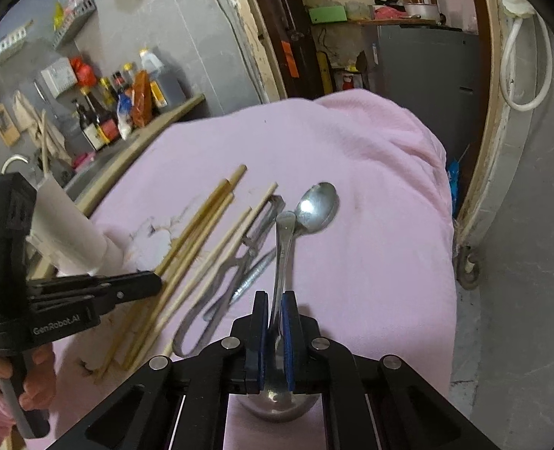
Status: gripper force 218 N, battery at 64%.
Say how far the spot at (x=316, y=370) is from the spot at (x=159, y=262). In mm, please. About 181 mm, straight-line.
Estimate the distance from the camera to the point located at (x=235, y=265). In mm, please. I'd estimate 172 mm.
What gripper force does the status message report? 218 N
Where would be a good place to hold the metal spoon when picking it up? By its handle
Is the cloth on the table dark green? No, it's pale pink
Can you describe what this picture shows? A gripper is held over a table with a pale pink cloth, on which metal utensils and several wooden sticks lie, with bottles on a shelf in the background.
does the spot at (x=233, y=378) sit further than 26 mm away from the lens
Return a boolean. true
